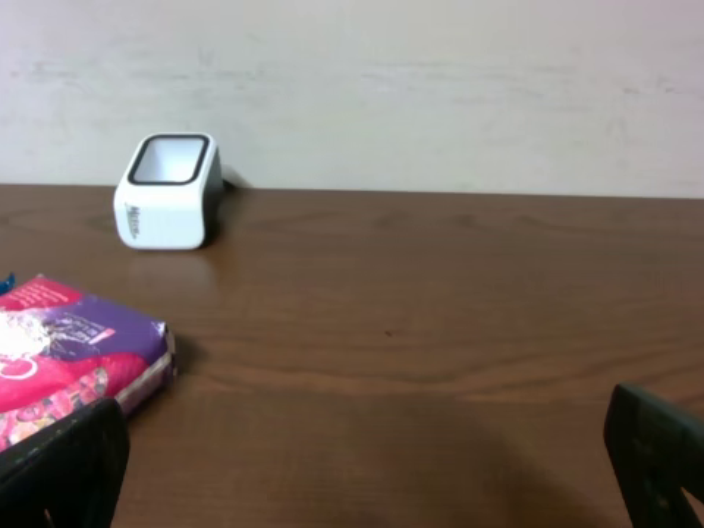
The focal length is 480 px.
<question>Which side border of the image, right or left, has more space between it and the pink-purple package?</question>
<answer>Right</answer>
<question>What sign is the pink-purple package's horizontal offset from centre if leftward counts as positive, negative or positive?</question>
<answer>Positive</answer>
